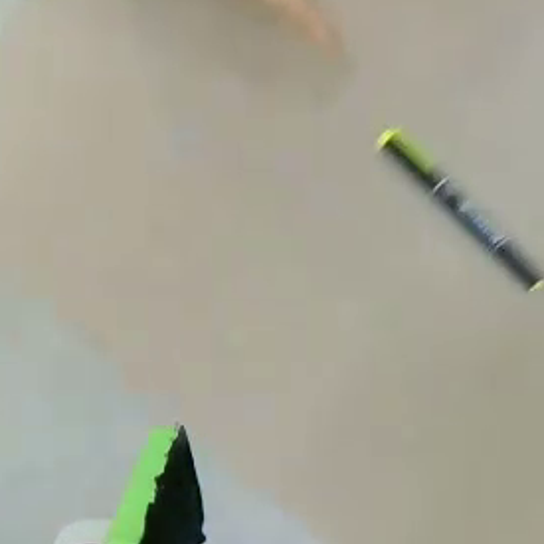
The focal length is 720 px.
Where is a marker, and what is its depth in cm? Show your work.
Location: (392, 143)
Endpoints: (384, 133), (541, 284)
Apparent size = √((541 - 384)² + (284 - 133)²) = 218 px
Actual size ≈ 13.3 cm
Depth = focal length · actual size / apparent size = 720 · 13.3 / 218 = 43.9 cm
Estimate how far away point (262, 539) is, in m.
1.429
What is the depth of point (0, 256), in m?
0.534
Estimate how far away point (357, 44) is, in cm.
45.4
